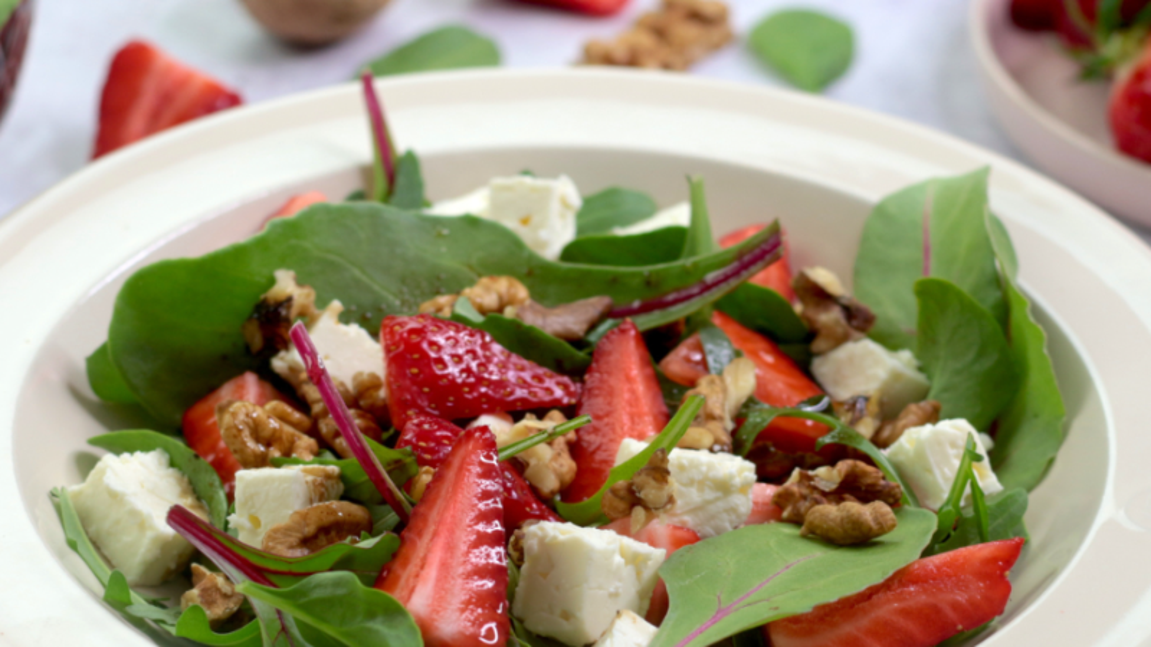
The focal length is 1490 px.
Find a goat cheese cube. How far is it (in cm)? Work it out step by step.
Location: (704, 488)
Edges: (620, 444), (750, 512)
Size in the image = sqrt((750 - 620)^2 + (512 - 444)^2) = 147 px
True size: about 2.3 cm
Distance = focal length * true size / size in the image = 1490 * 2.3 / 147 = 23.3 cm
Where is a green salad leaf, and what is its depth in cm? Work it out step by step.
Location: (338, 266)
Edges: (114, 324), (770, 232)
Size in the image = sqrt((770 - 114)^2 + (324 - 232)^2) = 662 px
True size: about 11.7 cm
Distance = focal length * true size / size in the image = 1490 * 11.7 / 662 = 26.3 cm
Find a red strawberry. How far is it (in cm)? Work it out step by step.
Location: (461, 373)
Edges: (384, 355), (579, 396)
Size in the image = sqrt((579 - 384)^2 + (396 - 355)^2) = 199 px
True size: about 3.2 cm
Distance = focal length * true size / size in the image = 1490 * 3.2 / 199 = 24.0 cm
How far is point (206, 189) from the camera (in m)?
0.29
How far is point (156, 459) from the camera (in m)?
0.24
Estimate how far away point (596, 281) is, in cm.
27.0
